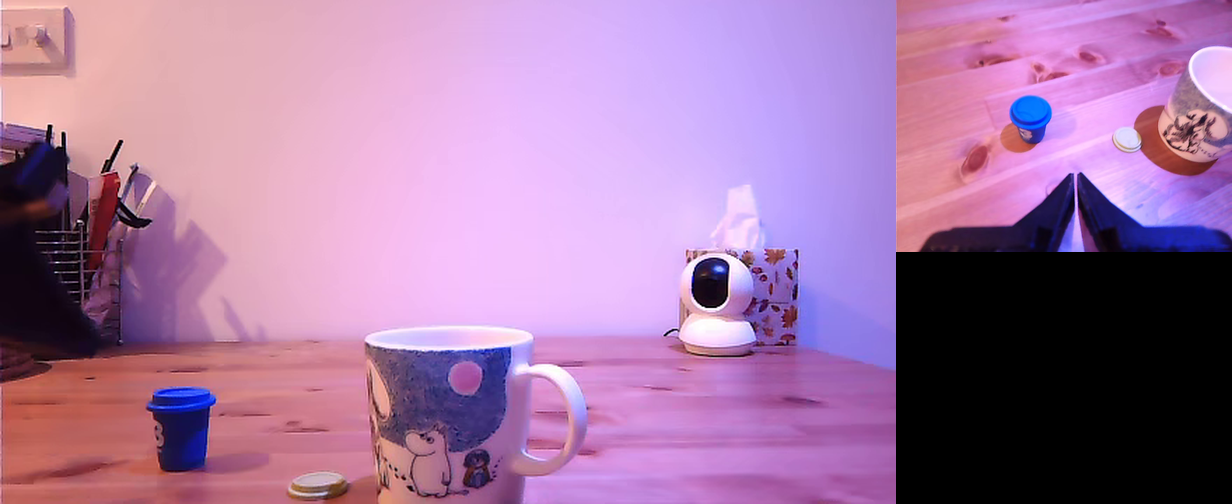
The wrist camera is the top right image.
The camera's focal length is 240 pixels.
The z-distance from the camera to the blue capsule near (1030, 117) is 8.0 inches.
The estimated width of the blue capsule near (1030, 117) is 1.4 inches.
